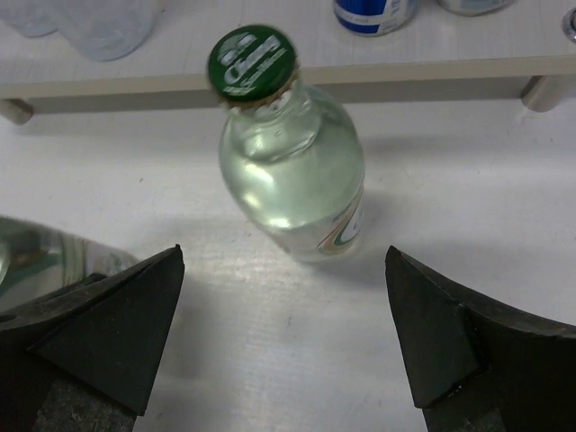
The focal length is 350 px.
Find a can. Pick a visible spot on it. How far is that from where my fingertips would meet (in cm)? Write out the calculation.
Where the fingertips would meet: pixel (282, 258), depth ≈ 14.9 cm
Can: pixel (364, 17), depth ≈ 20.5 cm
Ahead = object depth - fingertip depth = 20.5 - 14.9 = 5.6 cm
Right of the fingertips ≈ 4.6 cm
Down from the fingertips ≈ -13.4 cm
Distance = √(ahead² + right² + down²) = √(5.6² + 4.6² + (-13.4)²) = 15.2 cm
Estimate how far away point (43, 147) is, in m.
0.330
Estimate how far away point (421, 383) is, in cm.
10.6
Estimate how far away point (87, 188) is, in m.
0.305
